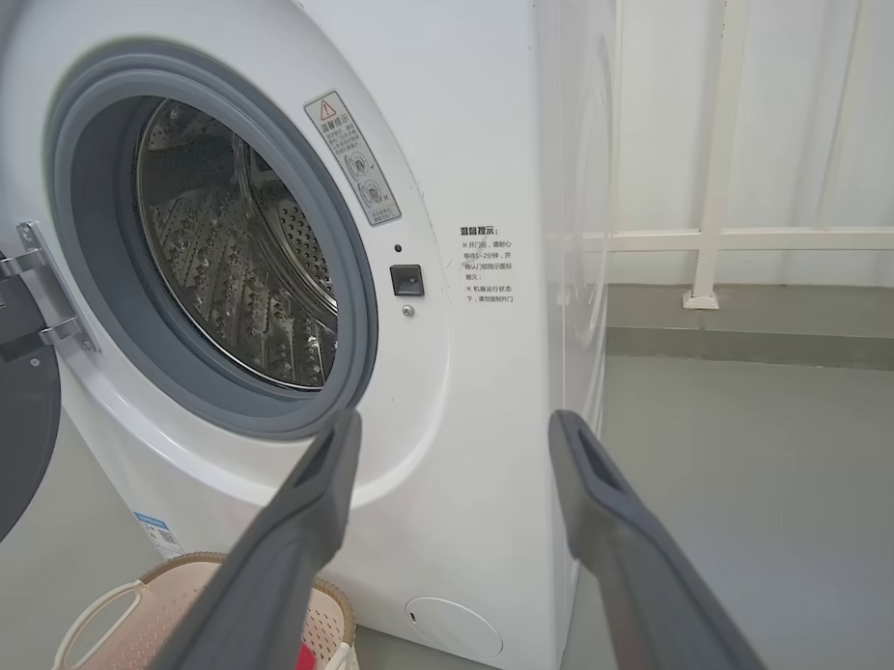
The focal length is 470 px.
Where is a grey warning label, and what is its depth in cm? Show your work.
Location: (326, 109)
Opposite edges: (320, 98), (390, 220)
Apparent span = sqrt((390 - 320)^2 + (220 - 98)^2) = 141 px
Physical span: about 8.0 cm
Depth = focal length * physical span / apparent span = 470 * 8.0 / 141 = 26.7 cm
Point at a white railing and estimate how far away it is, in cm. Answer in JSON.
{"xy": [708, 239], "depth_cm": 89.8}
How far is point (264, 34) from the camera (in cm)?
26.4
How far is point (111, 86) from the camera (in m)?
0.319
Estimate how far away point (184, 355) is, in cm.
48.9
